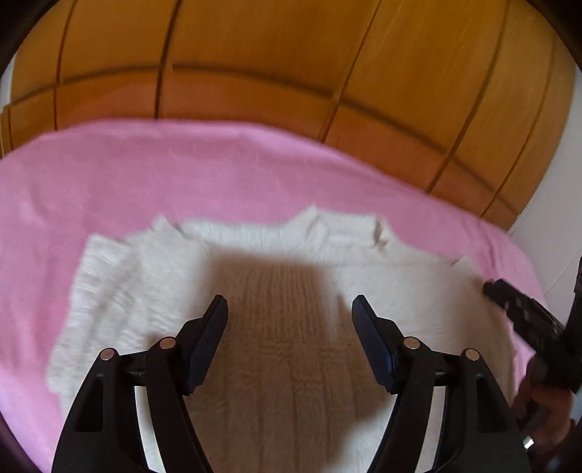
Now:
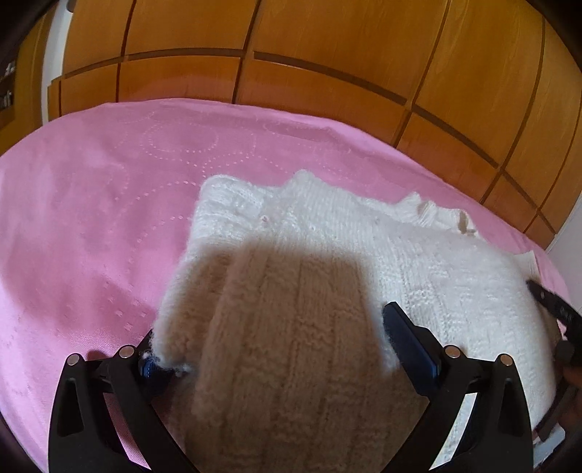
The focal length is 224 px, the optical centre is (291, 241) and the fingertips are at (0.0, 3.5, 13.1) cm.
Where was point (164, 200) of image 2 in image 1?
[67, 258]
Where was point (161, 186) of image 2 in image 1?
[66, 243]
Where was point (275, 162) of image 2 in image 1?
[166, 194]
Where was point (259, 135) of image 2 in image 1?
[159, 163]
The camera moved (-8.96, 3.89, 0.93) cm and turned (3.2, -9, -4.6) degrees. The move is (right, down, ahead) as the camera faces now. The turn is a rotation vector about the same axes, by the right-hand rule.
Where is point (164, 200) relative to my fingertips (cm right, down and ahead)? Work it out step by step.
Match in image 1: (67, 258)
Lens distortion: too large to triangulate
Depth ≈ 14.9 cm
Right of the camera ≈ -9.7 cm
Down from the camera ≈ -3.1 cm
Offset = (right, down, depth) − fingertips = (-9.7, -3.1, 14.9) − (0.0, 3.5, 13.1) = (-9.7, -6.6, 1.8) cm
Would the fingertips close on that exact spot? no
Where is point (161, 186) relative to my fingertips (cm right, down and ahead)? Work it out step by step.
Match in image 1: (66, 243)
Lens distortion: large, but it has little effect on this depth
Corrected for the turn = (66, 243) rotated by (-3.2, 9, 4.6) degrees = (127, 240)
Disparity in y = 240 − 186 = 54 px
Pixels from centre = 240 − 241 = -1 px
Depth = (focal length × move down − pixels from centre × move ahead) ÷ disparity = (224 × 3.89 − (-1) × 0.93) ÷ 54 = (871.36 − (-0.93)) ÷ 54 = 872.29 ÷ 54 = 16.2 cm
Right of the camera ≈ -11.0 cm
Down from the camera ≈ -4.6 cm
Offset = (right, down, depth) − fingertips = (-11.0, -4.6, 16.2) − (0.0, 3.5, 13.1) = (-11.0, -8.1, 3.1) cm
Would the fingertips close on that exact spot? no
